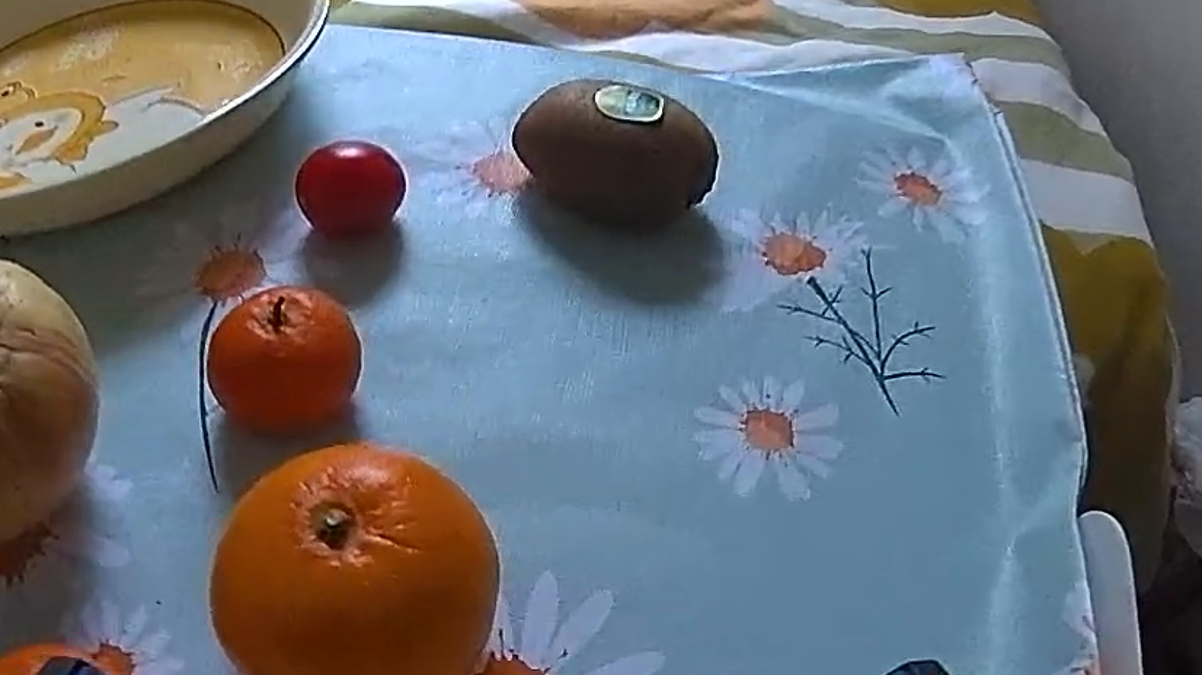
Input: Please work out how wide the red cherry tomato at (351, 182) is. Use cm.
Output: 3.4
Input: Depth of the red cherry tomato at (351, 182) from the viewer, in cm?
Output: 25.8
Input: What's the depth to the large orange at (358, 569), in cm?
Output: 15.8
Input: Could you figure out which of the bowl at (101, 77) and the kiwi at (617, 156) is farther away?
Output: bowl
